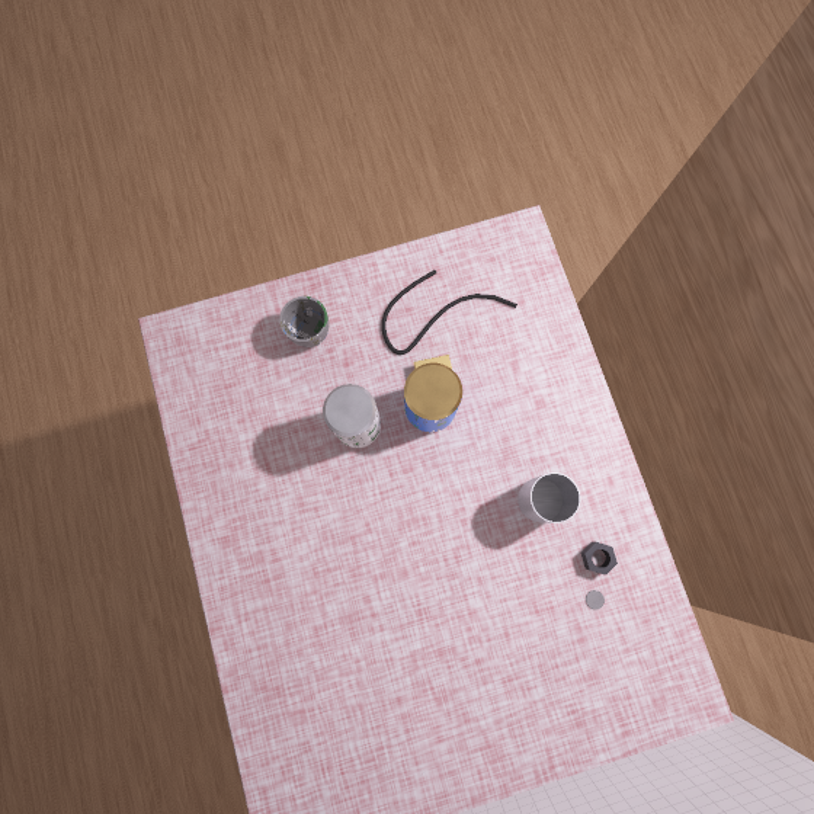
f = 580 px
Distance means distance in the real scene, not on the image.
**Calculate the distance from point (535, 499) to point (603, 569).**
13 centimetres

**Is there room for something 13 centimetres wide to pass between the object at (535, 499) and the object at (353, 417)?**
Yes

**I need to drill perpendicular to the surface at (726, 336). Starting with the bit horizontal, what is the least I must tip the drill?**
0 deg

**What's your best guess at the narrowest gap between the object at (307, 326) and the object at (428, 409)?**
14 centimetres

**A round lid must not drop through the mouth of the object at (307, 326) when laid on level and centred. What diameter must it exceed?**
6 centimetres

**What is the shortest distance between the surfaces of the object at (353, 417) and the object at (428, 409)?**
4 centimetres

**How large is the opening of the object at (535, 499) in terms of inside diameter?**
6 centimetres

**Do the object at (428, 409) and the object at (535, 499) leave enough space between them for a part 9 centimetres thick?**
Yes

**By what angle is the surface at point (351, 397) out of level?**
0 deg

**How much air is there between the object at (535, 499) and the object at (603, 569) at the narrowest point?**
6 centimetres

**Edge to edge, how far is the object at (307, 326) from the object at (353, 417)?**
9 centimetres

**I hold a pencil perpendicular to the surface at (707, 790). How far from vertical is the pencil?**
90 deg

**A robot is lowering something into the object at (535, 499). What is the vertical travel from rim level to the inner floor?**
8 centimetres

